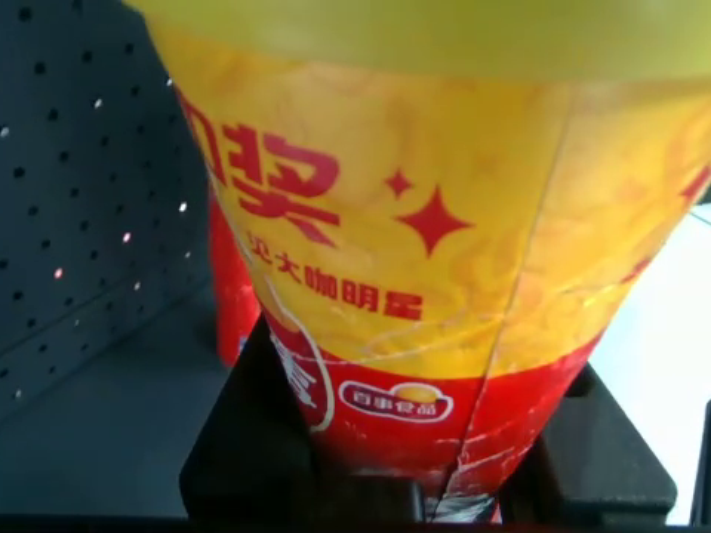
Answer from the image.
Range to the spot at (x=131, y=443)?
321 millimetres.
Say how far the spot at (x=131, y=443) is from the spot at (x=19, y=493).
64 millimetres.
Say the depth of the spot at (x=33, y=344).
305 millimetres.
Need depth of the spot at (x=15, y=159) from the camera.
241 millimetres.
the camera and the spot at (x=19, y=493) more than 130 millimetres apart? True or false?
True.
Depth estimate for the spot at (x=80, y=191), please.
282 millimetres.
